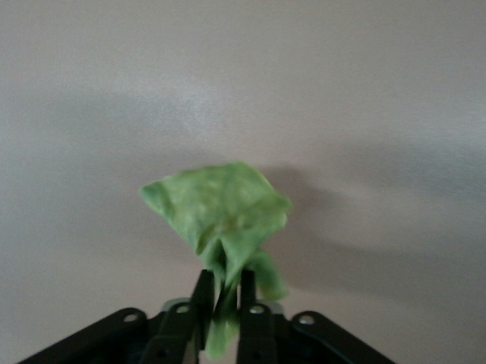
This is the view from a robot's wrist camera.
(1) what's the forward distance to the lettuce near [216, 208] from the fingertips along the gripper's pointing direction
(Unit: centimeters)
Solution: Approximately 0.9 centimeters.
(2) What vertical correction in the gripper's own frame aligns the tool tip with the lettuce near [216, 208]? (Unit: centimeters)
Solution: 4.8 centimeters up.
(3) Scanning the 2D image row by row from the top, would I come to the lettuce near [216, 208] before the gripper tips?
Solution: Yes.
